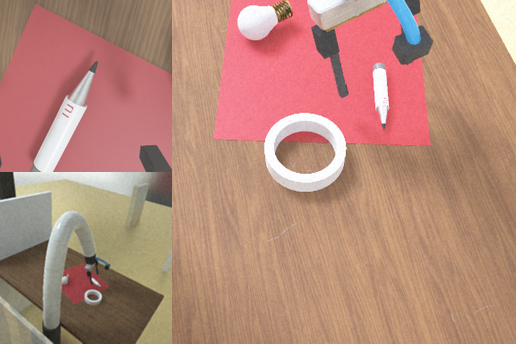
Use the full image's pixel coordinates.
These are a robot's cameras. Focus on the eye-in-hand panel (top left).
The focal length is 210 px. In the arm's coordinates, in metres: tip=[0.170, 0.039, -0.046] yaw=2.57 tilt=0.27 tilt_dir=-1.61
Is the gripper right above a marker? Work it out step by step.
Marker: pixel (64, 124)
Where the gripper would land: (76, 129)
Gap right in the image ≈ -0.008 m
Gap up in the image ≈ 0.010 m
Image right, in the arm's axes = (cos(yaw), sin(yaw)) = (cos(2.57), sin(2.57)) = (-0.841, 0.541)
Image up, in the arm's axes = (-sin(yaw), cos(yaw)) = (-0.541, -0.841)
Move = gap right × image right + gap up × image up = -0.008 × (-0.841, 0.541) + 0.010 × (-0.541, -0.841) = (0.001, -0.013) m
Target = tip + move = (0.170, 0.039) + (0.001, -0.013) = (0.171, 0.026) m
Distance to move = √(0.001² + (-0.013)²) = 0.013 m
Lined up (within 0.02 m)? 0.013 < 0.02, so yes
